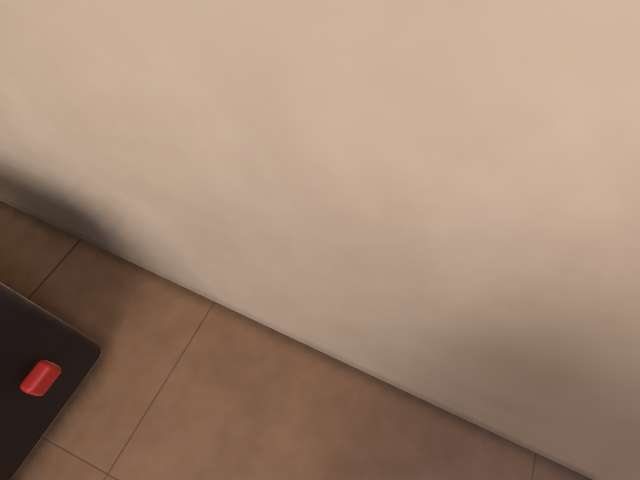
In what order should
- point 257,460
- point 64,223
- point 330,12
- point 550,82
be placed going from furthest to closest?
point 64,223 > point 257,460 > point 330,12 > point 550,82

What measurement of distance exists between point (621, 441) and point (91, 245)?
52.00 inches

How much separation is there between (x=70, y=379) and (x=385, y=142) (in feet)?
3.04

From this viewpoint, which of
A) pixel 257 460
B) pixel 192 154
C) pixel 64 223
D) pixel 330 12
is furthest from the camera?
pixel 64 223

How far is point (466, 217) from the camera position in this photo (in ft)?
1.30

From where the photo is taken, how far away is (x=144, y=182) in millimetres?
652

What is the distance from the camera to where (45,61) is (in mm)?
486

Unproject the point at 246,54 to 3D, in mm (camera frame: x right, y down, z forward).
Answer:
(-64, -162, 345)

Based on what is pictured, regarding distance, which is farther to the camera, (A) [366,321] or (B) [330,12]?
(A) [366,321]

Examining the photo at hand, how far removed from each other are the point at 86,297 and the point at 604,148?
117.6cm

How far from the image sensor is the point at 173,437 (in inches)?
36.56

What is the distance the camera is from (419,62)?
0.28 metres

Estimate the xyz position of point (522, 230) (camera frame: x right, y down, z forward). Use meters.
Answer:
(0.193, -0.009, 0.377)

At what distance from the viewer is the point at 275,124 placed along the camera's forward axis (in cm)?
40.3

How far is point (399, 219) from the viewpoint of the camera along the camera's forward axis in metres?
0.44

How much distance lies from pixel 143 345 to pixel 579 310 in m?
0.97

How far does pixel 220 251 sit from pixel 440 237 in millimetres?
459

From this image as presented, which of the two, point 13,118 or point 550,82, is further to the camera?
point 13,118

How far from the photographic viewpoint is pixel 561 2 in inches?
8.71

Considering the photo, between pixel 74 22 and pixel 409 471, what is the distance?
3.408 feet

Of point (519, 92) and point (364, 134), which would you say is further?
point (364, 134)

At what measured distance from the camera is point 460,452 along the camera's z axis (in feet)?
3.14

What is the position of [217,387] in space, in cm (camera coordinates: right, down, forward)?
(-25.6, 36.9, 98.9)
